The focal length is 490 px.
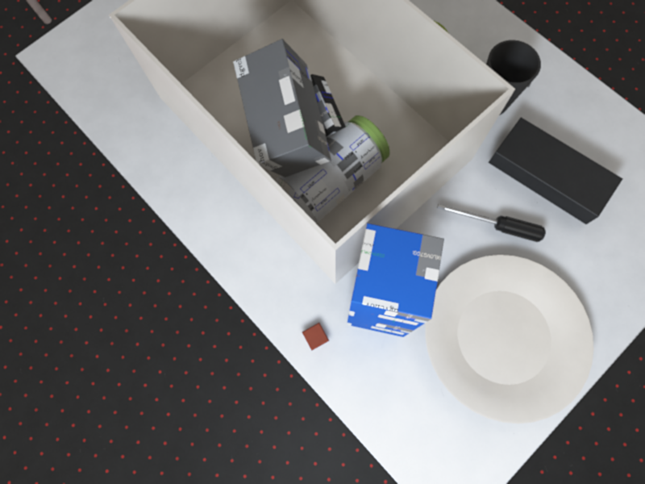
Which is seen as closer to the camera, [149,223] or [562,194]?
[562,194]

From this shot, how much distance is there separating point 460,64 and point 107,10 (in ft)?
1.850

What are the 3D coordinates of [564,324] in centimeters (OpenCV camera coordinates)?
(30.0, 10.2, 60.1)

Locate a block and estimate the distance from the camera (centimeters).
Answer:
(315, 336), 60.3 centimeters

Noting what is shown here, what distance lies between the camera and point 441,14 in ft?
2.444

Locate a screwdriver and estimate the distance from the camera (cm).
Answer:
(506, 224), 62.9 cm

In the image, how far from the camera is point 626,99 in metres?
1.619

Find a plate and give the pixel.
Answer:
(509, 339)

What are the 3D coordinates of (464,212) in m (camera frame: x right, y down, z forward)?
(0.188, -0.039, 0.641)

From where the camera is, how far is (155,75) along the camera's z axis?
1.968 feet

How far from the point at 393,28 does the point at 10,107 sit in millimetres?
1595

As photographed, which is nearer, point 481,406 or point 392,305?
point 392,305

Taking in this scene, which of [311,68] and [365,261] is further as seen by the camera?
[311,68]

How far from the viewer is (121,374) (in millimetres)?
1417

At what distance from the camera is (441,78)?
59.5 cm

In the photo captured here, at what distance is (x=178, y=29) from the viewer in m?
0.638

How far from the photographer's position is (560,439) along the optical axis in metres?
1.337

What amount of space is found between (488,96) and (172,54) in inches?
16.53

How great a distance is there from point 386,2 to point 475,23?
0.232 metres

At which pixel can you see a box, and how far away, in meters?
[281,110], 0.524 meters

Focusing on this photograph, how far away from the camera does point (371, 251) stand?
1.473 feet
